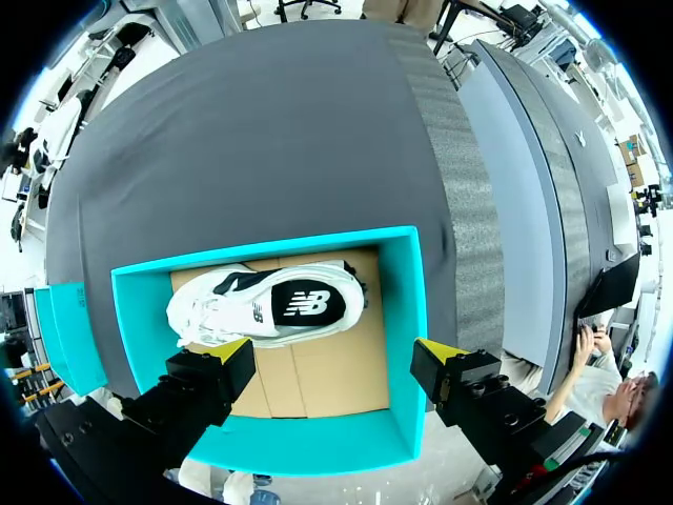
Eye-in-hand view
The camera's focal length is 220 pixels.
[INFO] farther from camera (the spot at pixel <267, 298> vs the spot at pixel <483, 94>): the spot at pixel <483, 94>
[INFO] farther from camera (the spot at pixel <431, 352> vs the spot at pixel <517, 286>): the spot at pixel <517, 286>
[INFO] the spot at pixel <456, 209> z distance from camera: 0.337 metres
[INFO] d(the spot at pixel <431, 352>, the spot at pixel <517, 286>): 0.772 metres
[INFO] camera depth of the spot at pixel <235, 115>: 0.327 metres
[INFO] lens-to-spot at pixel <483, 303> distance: 0.339 metres
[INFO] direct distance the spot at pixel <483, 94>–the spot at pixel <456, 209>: 0.639 metres
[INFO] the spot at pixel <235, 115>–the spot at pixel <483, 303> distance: 0.585 metres
